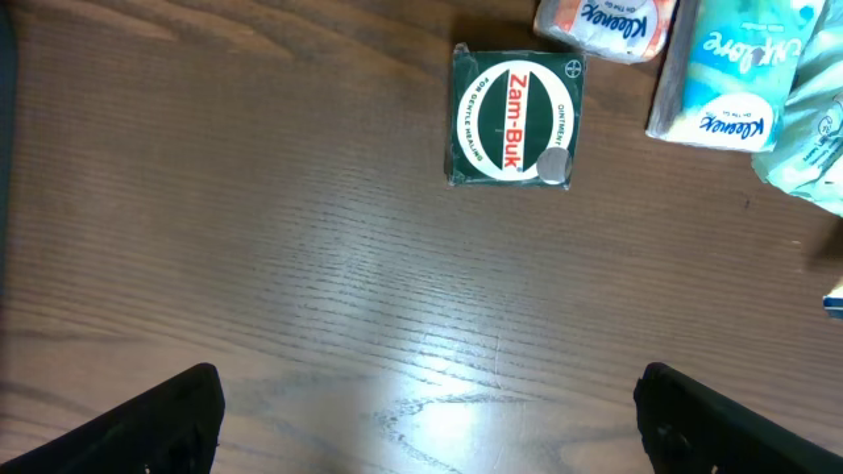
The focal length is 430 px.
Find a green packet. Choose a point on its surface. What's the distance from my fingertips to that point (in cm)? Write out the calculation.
Where the fingertips would meet: at (420, 389), depth: about 9.5 cm
Green packet: at (516, 105), depth: about 19.9 cm
Forward = object depth - fingertip depth = 19.9 - 9.5 = 10.4 cm
Right of the fingertips: about 4.4 cm
Down from the fingertips: about -9.5 cm
Distance = sqrt(forward^2 + right^2 + down^2) = sqrt(10.4^2 + 4.4^2 + (-9.5)^2) = 14.8 cm
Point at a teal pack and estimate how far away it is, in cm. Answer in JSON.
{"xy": [800, 166], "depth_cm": 19.9}
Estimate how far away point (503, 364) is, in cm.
26.5
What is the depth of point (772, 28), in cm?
17.8
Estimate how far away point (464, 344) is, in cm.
26.2
